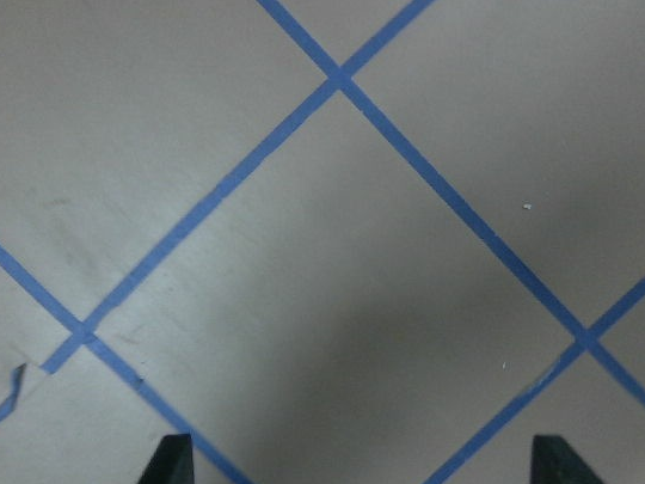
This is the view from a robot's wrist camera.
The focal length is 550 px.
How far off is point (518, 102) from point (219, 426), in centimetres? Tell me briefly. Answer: It comes to 31.2 centimetres.
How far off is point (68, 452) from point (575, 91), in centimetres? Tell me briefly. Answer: It comes to 44.0 centimetres.
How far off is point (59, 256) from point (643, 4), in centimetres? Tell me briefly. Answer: It comes to 44.2 centimetres.
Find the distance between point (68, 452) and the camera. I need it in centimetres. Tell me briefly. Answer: About 39.0 centimetres from the camera.
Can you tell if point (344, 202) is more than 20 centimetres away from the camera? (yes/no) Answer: yes
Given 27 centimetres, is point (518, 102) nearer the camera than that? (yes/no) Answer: no
